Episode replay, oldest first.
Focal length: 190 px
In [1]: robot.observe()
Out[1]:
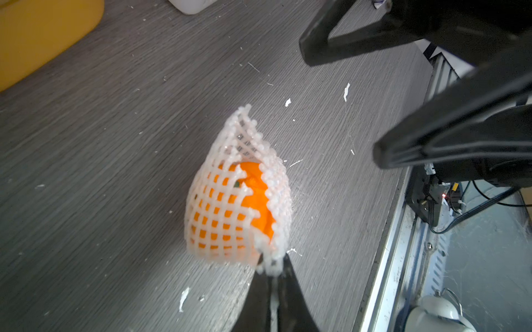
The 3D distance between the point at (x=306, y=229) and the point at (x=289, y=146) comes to 9.0 cm.
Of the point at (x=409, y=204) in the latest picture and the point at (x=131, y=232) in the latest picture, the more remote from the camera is the point at (x=409, y=204) in the latest picture.
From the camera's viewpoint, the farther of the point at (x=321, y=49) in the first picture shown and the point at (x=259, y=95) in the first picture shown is the point at (x=259, y=95) in the first picture shown.
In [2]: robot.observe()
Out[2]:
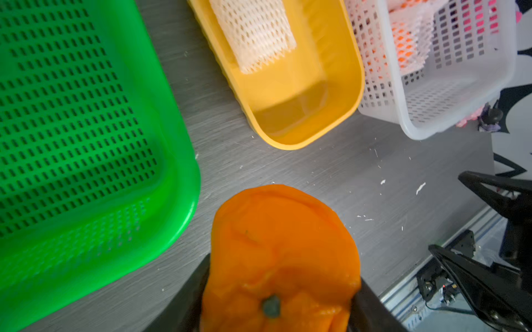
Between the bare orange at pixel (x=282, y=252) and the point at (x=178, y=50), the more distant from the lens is the point at (x=178, y=50).
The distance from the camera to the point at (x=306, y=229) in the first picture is 20.6 cm.
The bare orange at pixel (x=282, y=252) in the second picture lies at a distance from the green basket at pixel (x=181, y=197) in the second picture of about 11.4 cm.
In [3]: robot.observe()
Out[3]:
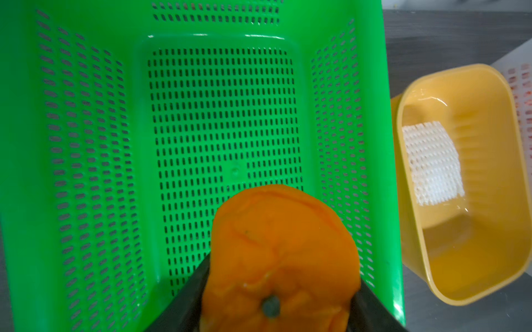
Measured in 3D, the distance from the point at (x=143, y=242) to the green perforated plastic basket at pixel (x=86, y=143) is 10.7 cm.
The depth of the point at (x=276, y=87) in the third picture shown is 22.8 cm.
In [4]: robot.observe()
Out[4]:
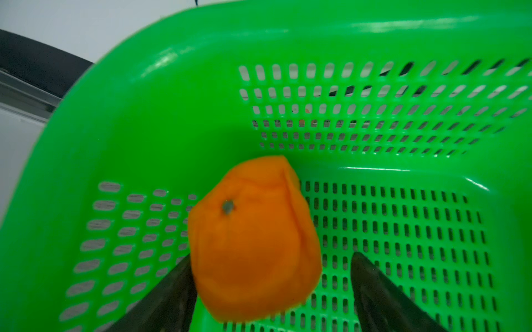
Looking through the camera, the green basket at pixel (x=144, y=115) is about 7.9 cm away.
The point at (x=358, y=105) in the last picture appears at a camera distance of 9.0 cm.
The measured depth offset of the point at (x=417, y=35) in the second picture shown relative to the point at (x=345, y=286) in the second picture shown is 17.7 cm.
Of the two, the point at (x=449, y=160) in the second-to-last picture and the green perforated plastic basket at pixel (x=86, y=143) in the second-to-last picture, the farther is the point at (x=449, y=160) in the second-to-last picture.
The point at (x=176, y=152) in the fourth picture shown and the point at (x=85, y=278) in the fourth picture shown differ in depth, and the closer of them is the point at (x=85, y=278) in the fourth picture shown.
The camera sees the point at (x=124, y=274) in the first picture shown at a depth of 13.4 cm.
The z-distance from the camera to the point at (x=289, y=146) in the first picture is 21.9 cm.
